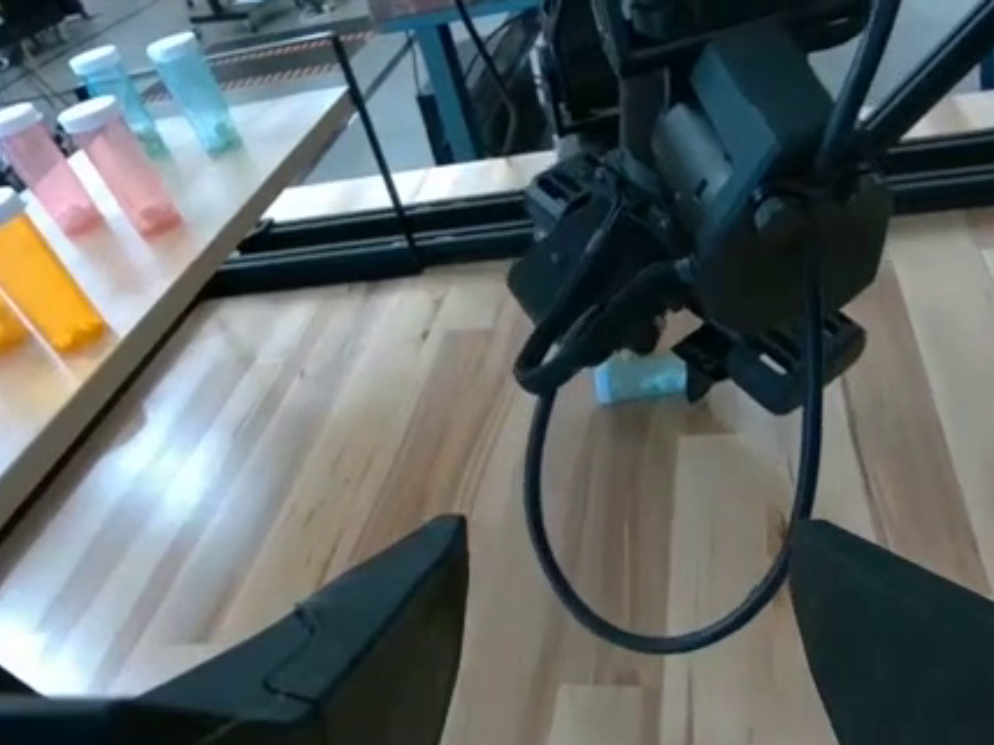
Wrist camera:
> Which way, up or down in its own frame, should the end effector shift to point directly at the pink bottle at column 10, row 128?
up
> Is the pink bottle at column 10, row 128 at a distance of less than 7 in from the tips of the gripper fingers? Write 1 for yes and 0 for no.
0
